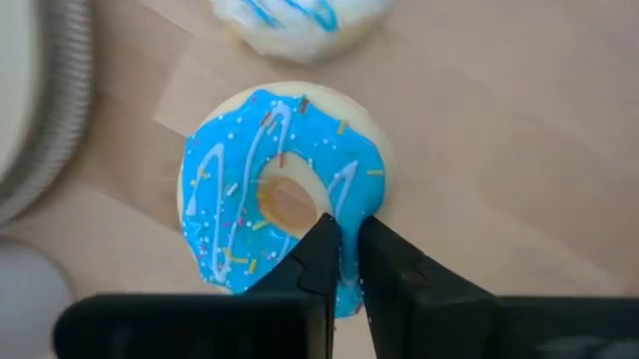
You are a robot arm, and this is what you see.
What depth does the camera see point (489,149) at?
161 millimetres
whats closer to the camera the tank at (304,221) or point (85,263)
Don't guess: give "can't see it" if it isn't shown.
can't see it
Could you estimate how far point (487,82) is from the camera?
156 millimetres
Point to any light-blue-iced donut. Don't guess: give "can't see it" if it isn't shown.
(280,189)
